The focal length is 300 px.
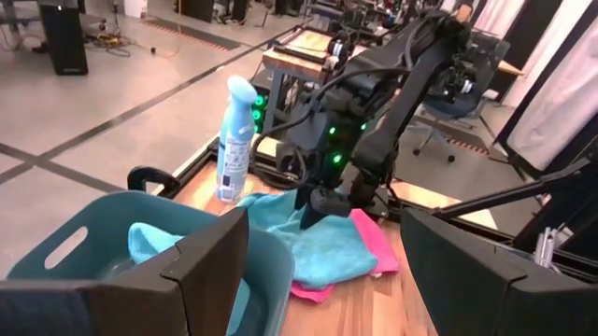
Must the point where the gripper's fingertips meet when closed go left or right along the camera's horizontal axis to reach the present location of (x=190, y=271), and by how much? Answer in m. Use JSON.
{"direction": "left", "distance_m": 0.033}

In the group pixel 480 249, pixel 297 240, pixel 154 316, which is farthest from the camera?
pixel 297 240

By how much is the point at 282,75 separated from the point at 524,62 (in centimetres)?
348.0

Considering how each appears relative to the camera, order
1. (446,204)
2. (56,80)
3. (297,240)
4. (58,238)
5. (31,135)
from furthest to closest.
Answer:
(56,80) > (31,135) > (446,204) > (297,240) > (58,238)

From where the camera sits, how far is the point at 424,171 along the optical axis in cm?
278.5

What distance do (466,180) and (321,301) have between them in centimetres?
279.6

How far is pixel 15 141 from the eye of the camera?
1.891 meters

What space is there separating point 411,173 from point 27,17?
3891 millimetres

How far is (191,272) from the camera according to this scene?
0.061m

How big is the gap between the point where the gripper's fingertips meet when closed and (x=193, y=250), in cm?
5.2

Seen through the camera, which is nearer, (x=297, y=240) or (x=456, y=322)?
(x=456, y=322)

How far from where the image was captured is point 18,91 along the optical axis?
2.343 metres

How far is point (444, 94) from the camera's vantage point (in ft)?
5.418

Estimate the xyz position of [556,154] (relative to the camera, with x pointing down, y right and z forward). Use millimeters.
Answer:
(-153, 2429, 2842)

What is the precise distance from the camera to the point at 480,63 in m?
2.697

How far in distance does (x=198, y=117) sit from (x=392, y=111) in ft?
7.768

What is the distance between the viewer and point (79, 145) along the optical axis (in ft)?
6.564

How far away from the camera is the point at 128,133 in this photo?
2237 mm

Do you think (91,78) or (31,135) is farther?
(91,78)

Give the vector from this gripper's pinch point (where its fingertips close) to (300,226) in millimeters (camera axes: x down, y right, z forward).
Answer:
(76, -11, 408)

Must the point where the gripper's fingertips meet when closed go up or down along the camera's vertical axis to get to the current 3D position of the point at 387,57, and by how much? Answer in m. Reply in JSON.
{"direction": "up", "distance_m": 0.182}

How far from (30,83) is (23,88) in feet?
0.359

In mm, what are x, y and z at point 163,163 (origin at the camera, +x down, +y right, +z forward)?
(-46, -933, 2043)

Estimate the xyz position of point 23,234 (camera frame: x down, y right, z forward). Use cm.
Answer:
(29.9, -129.0, 139.4)

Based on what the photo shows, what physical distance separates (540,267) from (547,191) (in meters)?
0.655

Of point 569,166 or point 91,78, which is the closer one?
point 569,166

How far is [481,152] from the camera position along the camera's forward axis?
11.329 feet
